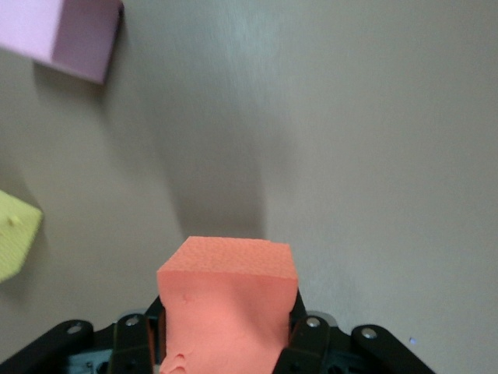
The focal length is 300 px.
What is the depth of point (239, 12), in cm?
22.4
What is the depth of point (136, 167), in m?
0.242
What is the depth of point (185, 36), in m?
0.228
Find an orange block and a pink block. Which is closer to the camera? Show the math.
Orange block: at (229, 290), depth ≈ 12.9 cm
Pink block: at (64, 34), depth ≈ 18.1 cm
Compare the depths: 12.9 < 18.1
Closer: orange block
